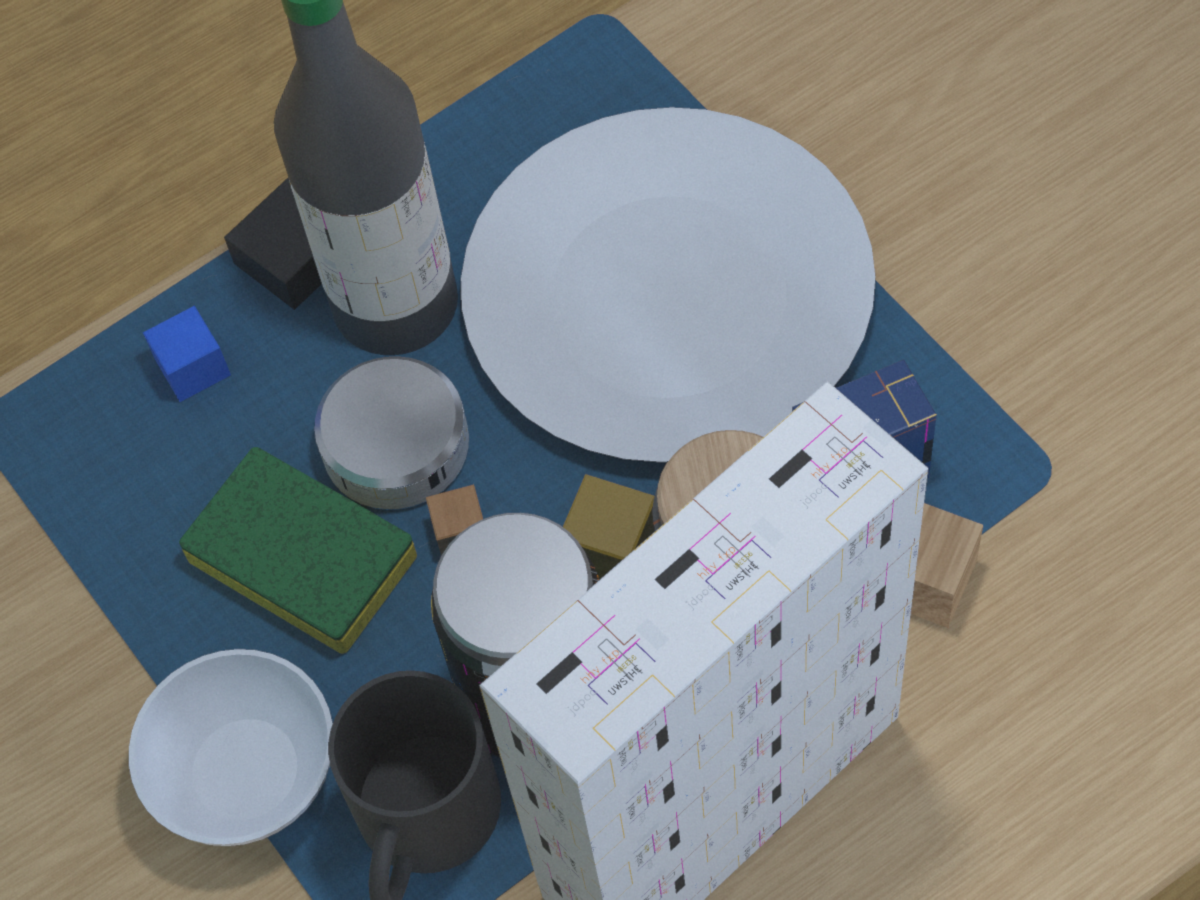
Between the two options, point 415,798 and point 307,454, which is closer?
point 415,798

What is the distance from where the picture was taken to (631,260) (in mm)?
1429

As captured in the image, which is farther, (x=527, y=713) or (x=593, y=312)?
(x=593, y=312)

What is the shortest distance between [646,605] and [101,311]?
4.796ft

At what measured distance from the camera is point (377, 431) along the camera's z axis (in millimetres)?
1351

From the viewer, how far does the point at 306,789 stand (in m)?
1.275

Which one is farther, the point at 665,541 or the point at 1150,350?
the point at 1150,350

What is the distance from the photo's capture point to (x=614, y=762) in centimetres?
98.8

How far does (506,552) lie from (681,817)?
0.162m

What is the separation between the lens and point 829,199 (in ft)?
4.660

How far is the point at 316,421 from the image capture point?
1360mm

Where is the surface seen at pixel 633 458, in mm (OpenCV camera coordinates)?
(19, 5, 1345)

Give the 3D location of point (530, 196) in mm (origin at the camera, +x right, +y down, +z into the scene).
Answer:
(-42, -152, 1439)

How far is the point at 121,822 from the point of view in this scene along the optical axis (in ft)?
4.237

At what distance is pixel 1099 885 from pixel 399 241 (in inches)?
19.94

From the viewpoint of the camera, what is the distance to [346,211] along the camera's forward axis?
50.31 inches

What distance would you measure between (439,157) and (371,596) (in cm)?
30.7
